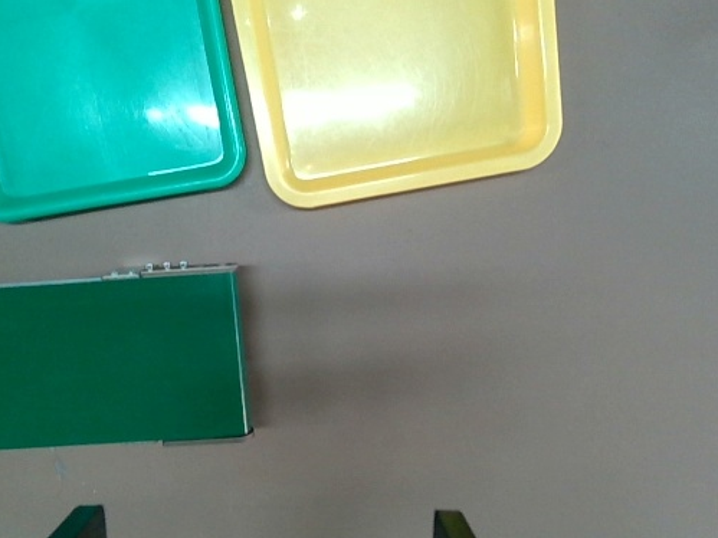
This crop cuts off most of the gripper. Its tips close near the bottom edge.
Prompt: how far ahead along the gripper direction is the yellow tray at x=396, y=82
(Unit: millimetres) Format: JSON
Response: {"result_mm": 366}

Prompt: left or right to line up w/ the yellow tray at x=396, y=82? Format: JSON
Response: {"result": "right"}

